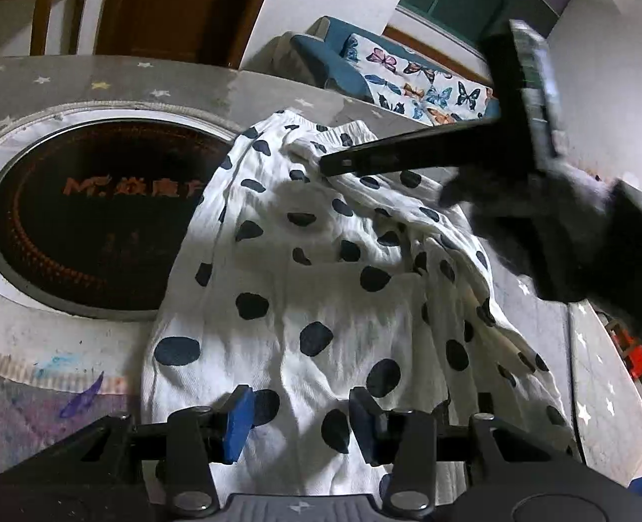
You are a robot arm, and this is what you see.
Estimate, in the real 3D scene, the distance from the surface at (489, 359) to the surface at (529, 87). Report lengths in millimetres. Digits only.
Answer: 184
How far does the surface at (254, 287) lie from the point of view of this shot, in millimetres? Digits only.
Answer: 212
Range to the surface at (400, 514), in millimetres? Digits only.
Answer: 53
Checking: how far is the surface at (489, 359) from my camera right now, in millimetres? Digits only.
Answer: 242
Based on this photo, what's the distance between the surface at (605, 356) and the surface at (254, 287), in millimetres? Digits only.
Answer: 475
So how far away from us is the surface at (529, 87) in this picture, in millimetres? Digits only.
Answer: 166
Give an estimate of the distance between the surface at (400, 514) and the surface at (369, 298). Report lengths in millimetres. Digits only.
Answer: 175
